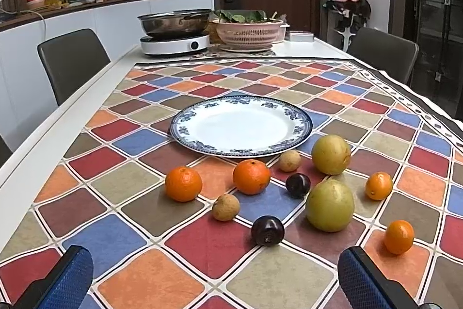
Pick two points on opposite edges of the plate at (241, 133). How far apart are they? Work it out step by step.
True size ≈ 21.8 cm
Opposite edges: (169, 126), (313, 126)
Size in pixels = 313 - 169 = 144 px
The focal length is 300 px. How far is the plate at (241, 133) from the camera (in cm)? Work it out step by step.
Distance from the camera = focal length · true size / size in pixels = 300 · 21.8 / 144 = 45.4 cm
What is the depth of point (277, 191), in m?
0.326
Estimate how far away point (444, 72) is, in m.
1.371
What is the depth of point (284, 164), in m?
0.348
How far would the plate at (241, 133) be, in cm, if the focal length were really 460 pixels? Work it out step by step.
Distance from the camera = focal length · true size / size in pixels = 460 · 21.8 / 144 = 69.6 cm
